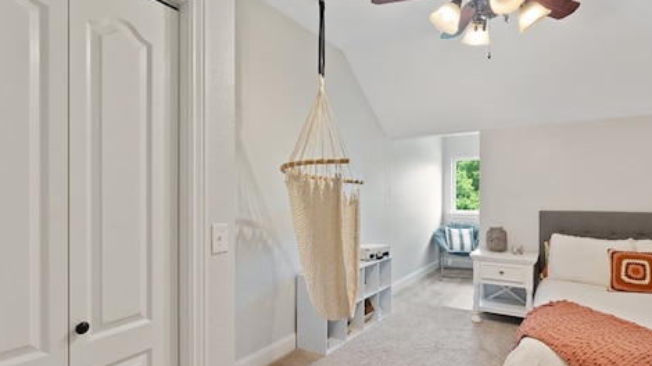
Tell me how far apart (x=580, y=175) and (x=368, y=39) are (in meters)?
2.32

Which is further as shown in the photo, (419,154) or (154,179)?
(419,154)

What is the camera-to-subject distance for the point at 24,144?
109cm

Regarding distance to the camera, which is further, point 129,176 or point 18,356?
point 129,176

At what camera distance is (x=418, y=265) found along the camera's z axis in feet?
17.4

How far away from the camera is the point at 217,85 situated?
1.51 metres

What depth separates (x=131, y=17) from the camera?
1.30 m

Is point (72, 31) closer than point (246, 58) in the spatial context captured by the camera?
Yes

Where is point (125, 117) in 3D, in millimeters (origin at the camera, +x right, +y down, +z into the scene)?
(-618, -206, 1287)

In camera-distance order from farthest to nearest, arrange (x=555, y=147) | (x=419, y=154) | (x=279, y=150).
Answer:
(x=419, y=154), (x=555, y=147), (x=279, y=150)

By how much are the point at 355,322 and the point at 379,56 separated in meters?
2.39

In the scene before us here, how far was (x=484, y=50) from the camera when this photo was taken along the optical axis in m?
3.20

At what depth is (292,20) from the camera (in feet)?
10.1

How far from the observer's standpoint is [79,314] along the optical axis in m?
1.19

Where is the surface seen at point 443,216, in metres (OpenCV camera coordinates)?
(1.89, 0.54, 6.17)

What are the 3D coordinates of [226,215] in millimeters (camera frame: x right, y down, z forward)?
(-370, 123, 1538)

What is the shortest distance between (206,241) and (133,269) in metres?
0.23

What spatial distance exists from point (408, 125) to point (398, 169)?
0.71m

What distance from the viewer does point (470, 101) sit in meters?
3.72

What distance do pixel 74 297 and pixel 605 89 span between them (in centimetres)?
377

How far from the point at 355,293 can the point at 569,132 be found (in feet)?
8.57

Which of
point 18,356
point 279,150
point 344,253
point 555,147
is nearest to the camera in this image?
point 18,356

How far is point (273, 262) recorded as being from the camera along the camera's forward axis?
2907 mm
